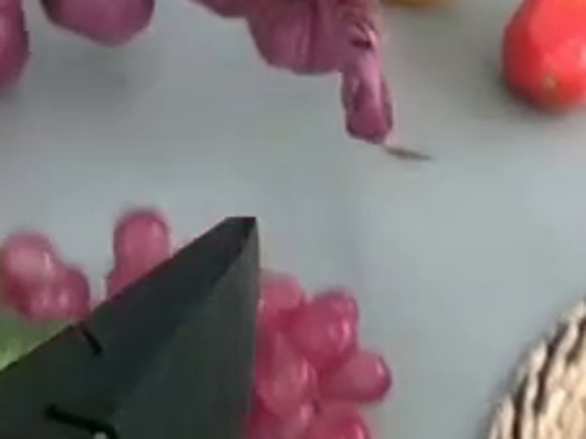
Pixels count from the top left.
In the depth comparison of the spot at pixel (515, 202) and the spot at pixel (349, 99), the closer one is the spot at pixel (349, 99).
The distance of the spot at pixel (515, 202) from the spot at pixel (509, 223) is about 1.3 centimeters.
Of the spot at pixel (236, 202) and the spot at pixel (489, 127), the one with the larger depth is the spot at pixel (489, 127).
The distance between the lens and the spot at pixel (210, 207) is 33.0 centimeters.
